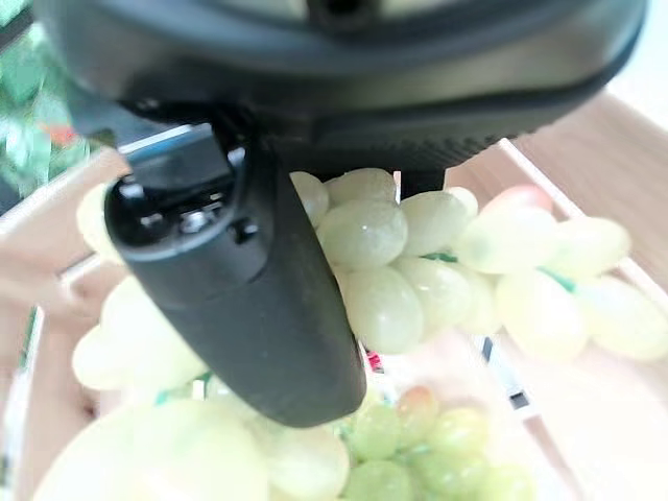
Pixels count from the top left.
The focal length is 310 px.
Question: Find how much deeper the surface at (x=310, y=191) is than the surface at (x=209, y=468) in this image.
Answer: Looks like 2.5 cm.

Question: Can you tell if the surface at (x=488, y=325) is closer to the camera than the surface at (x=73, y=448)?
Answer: no

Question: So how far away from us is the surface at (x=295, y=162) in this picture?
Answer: I'd estimate 8.4 cm.

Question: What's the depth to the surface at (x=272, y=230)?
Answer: Its depth is about 5.5 cm.

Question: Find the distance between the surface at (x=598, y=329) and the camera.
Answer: Somewhere near 10.6 cm.

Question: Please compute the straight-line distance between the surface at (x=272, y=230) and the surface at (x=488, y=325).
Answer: That's roughly 8.8 cm.

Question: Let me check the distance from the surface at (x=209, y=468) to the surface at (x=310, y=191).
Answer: I get 7.2 cm.

